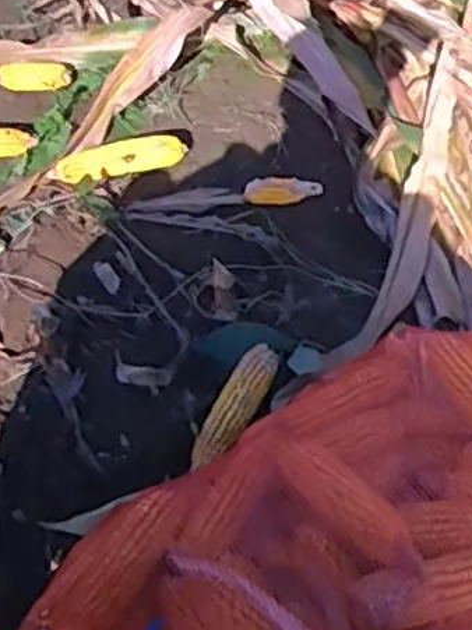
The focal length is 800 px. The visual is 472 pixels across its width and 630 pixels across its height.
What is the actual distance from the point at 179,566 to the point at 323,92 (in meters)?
0.840

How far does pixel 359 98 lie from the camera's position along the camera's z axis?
4.222 feet

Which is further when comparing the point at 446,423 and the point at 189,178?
the point at 189,178

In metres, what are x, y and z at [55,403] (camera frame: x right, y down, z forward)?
(-0.237, 0.114, 1.049)

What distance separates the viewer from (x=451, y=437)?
0.900m

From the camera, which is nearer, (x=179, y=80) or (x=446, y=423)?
(x=446, y=423)

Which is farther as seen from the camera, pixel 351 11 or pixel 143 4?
pixel 143 4

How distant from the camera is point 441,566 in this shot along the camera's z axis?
0.783 meters

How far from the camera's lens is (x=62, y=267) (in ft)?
3.867

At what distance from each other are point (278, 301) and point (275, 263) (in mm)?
69

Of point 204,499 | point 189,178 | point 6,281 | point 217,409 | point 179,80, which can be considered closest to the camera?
point 204,499

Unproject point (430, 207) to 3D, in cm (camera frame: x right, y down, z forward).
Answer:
(28.7, -15.9, 117.4)

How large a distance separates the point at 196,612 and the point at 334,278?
1.907 feet

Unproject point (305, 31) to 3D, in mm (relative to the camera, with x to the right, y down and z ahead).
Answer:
(113, -463, 1270)

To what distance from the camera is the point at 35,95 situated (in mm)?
1422

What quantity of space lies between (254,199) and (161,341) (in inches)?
10.94

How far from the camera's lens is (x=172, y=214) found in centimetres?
120.6

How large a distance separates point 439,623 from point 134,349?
54.1 cm

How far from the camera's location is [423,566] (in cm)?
77.8

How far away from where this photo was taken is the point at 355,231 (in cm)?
123.3

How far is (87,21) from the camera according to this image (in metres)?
1.597

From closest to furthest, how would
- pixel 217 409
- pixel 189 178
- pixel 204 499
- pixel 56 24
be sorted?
1. pixel 204 499
2. pixel 217 409
3. pixel 189 178
4. pixel 56 24

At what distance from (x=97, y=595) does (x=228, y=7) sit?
1135 millimetres
